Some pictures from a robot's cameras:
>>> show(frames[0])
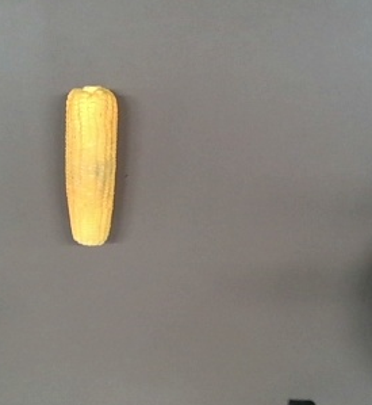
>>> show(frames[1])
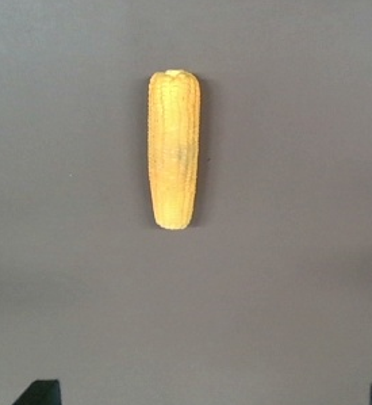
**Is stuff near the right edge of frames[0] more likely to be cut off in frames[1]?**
Yes

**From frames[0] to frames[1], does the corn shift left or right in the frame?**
Right

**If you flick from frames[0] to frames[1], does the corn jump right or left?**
Right

